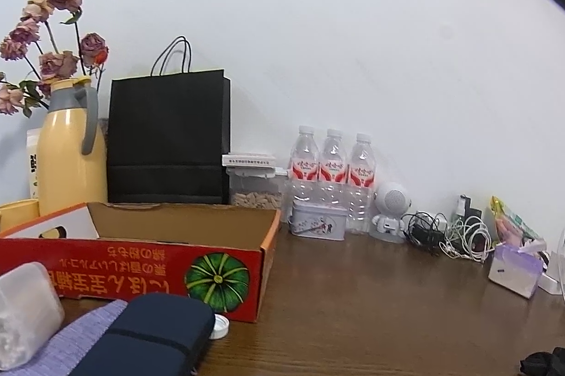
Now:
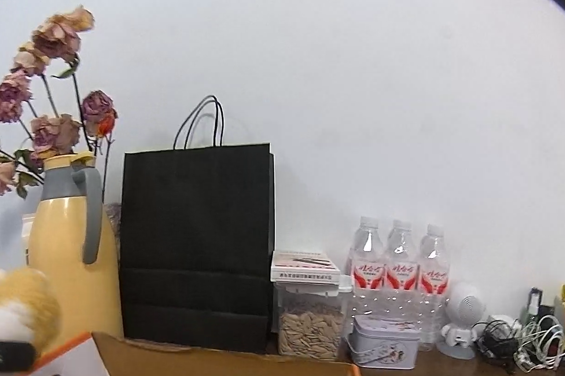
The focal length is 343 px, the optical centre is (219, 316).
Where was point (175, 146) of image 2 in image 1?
[152, 74]
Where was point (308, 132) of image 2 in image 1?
[259, 64]
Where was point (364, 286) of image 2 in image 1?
[301, 177]
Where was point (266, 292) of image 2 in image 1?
[221, 178]
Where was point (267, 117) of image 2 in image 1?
[226, 52]
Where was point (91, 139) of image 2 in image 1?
[87, 69]
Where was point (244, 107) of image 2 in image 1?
[209, 45]
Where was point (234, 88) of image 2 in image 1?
[201, 31]
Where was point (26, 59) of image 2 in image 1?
[34, 10]
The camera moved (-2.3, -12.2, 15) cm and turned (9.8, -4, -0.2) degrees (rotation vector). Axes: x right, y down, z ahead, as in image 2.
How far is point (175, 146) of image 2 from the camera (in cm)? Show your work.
Match in image 1: (152, 74)
Lens distortion: too large to triangulate
Depth by eye ≈ 58.9 cm
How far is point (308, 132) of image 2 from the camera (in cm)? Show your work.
Match in image 1: (259, 64)
Lens distortion: too large to triangulate
Depth by eye ≈ 53.3 cm
